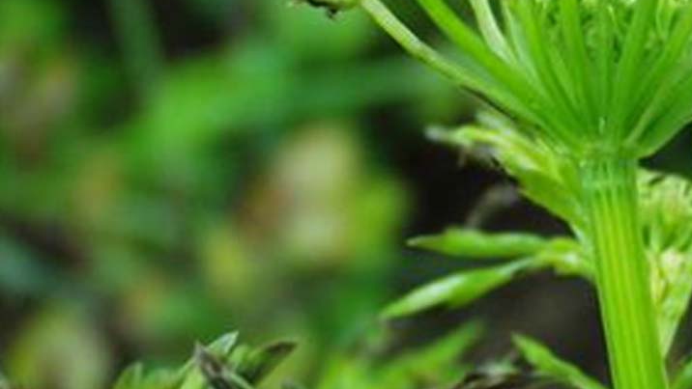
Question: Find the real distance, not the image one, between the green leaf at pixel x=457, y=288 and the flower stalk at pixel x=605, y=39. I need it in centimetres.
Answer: About 3.4 centimetres.

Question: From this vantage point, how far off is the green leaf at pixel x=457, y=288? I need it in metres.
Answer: About 0.240 metres.

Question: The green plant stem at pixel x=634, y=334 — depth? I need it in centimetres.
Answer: About 21.5 centimetres.

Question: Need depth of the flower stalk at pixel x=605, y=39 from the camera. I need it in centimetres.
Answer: About 21.5 centimetres.

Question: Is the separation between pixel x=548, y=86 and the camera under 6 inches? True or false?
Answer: False.

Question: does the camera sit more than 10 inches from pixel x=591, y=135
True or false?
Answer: False.

